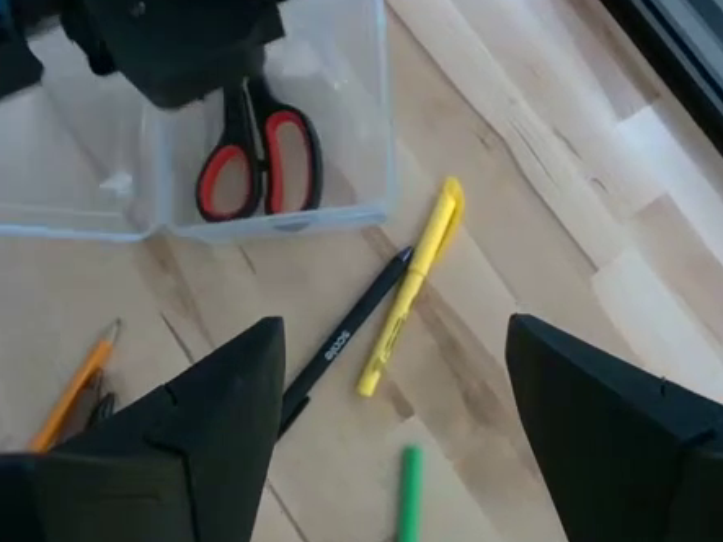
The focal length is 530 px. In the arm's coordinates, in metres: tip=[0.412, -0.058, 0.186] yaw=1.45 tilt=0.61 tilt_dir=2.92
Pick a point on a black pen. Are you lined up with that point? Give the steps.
Black pen: pixel (340, 343)
Spot straight below the gripper: (353, 373)
Error right in the picture ≈ -0.007 m
Error up in the picture ≈ 0.015 m
Picture right, in the arm's axes = (cos(yaw), sin(yaw)) = (cos(1.45), sin(1.45)) = (0.121, 0.993)
Picture up, in the arm's axes = (-sin(yaw), cos(yaw)) = (-0.993, 0.121)
Move = error right × picture right + error up × picture up = -0.007 × (0.121, 0.993) + 0.015 × (-0.993, 0.121) = (-0.016, -0.005) m
New position = tip + move = (0.412, -0.058) + (-0.016, -0.005) = (0.396, -0.063) m
Length of the move = √((-0.016)² + (-0.005)²) = 0.017 m
Lined up (within 0.02 m)? 0.017 < 0.02, so yes
